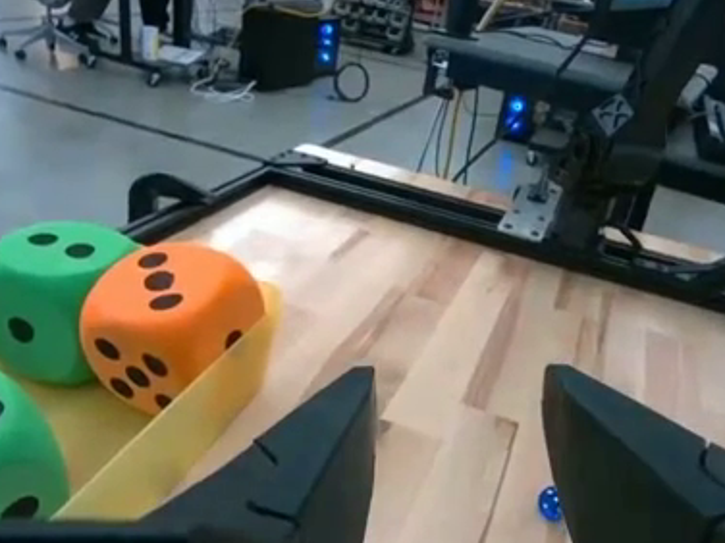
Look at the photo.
width of the orange die located at <174, 305> (cm): 10
depth to the orange die located at <174, 305> (cm): 34
deeper object, the yellow tray located at <130, 453> vs the green die located at <41, 266>: green die
range the orange die located at <174, 305> to the green die located at <41, 266> (cm): 9
